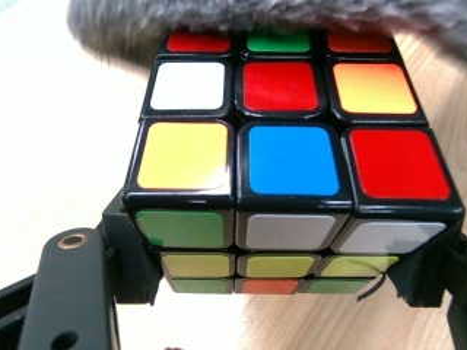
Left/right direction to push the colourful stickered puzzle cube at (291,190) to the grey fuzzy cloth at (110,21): left.
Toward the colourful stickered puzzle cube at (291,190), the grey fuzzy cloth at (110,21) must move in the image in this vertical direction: down.
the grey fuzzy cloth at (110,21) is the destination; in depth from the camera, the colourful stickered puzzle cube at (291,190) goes farther
